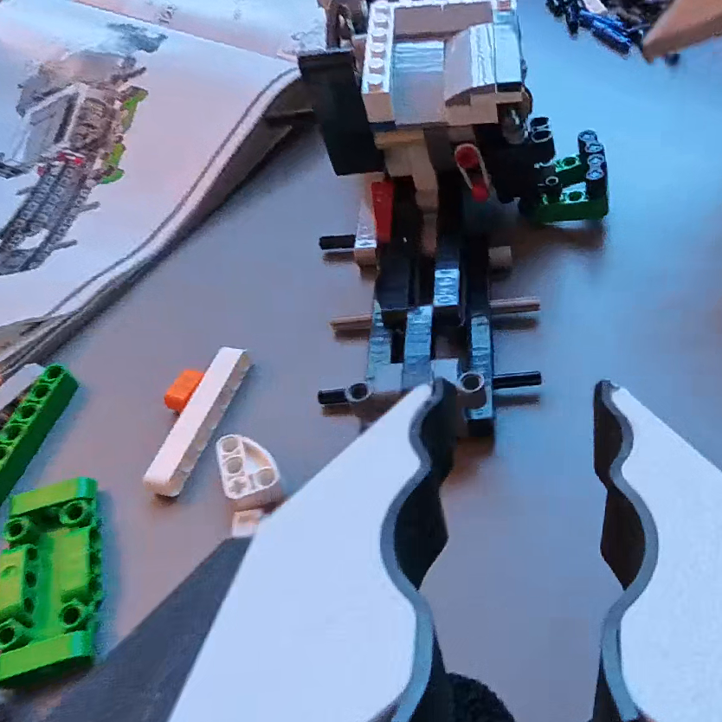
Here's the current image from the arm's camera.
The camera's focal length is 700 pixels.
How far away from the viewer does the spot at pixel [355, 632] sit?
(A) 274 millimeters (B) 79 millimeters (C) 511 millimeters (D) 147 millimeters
(B)
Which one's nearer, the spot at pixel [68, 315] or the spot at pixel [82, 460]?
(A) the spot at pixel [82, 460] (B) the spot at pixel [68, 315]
(A)
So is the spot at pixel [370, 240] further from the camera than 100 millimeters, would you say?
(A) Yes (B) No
(A)
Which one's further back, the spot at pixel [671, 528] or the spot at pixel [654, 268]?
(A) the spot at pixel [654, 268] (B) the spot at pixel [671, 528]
(A)
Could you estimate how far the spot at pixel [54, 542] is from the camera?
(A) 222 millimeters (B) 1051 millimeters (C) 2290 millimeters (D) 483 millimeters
(A)
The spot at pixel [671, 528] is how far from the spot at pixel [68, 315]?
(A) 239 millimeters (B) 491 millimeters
(A)
